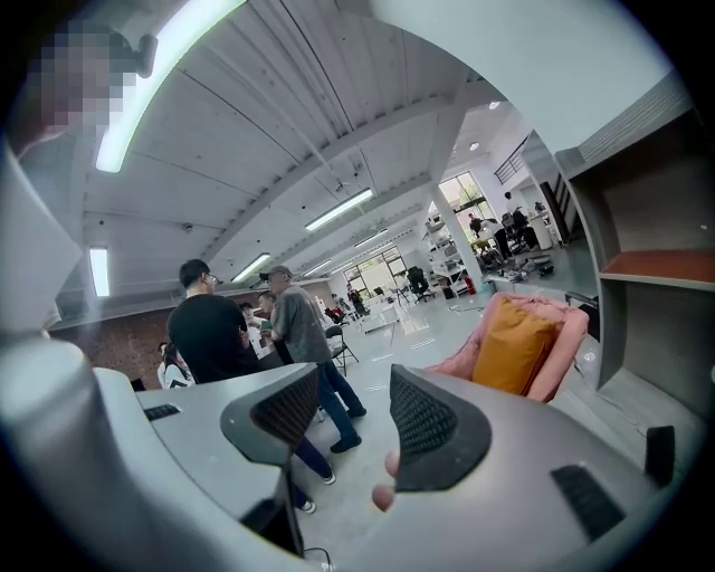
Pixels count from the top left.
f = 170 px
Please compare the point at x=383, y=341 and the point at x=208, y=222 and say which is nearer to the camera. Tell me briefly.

Closer: the point at x=208, y=222

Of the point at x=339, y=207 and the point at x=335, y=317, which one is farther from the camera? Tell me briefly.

The point at x=335, y=317, I'd say.

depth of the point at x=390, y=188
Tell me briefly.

Looks like 10.9 feet.

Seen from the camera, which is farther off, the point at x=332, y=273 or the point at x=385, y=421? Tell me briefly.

The farther one is the point at x=332, y=273.

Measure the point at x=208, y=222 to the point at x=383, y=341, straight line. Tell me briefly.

Around 12.3 feet, point to point.

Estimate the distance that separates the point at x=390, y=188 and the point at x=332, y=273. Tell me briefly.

Estimated: 10.0 feet.

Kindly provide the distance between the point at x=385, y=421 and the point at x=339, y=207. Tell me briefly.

About 9.0 feet apart.

